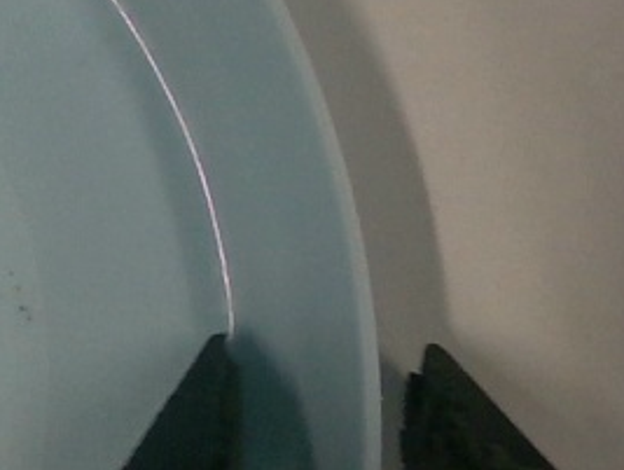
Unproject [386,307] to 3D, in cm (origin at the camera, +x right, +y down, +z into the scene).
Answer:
(0.8, 0.8, 10.5)

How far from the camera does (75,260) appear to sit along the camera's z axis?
0.333ft

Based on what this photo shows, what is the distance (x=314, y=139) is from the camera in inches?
3.71

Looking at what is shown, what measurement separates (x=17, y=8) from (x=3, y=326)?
0.035 m

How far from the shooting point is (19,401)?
101mm

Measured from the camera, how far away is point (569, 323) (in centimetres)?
10.8

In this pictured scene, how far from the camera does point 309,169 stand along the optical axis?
0.311ft

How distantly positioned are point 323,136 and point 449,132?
0.019 meters

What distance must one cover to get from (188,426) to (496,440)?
27 mm

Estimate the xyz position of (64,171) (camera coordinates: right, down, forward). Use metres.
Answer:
(-0.028, -0.007, 0.102)

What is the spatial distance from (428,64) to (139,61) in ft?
0.107

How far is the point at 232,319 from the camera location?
10.1 cm

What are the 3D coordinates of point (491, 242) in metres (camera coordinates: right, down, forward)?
(0.020, 0.001, 0.107)

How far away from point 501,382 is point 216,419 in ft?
0.126

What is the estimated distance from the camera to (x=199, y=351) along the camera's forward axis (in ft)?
0.324

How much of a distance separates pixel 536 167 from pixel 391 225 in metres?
0.018

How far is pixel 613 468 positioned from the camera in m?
0.109

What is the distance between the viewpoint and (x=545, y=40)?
10.8 centimetres
